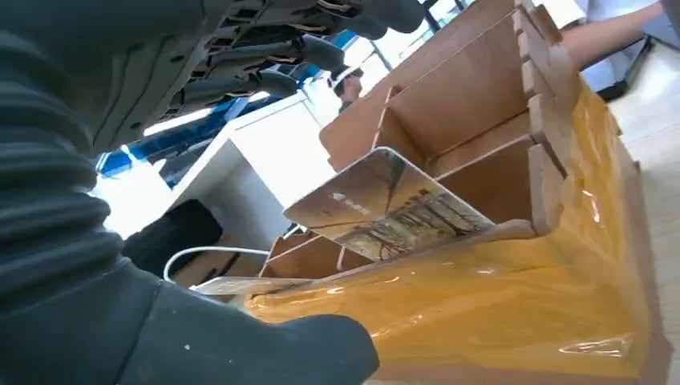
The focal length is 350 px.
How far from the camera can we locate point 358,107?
291 millimetres

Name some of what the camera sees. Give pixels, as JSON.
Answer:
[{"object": "printed card", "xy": [386, 204]}]

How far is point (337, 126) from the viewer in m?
0.311
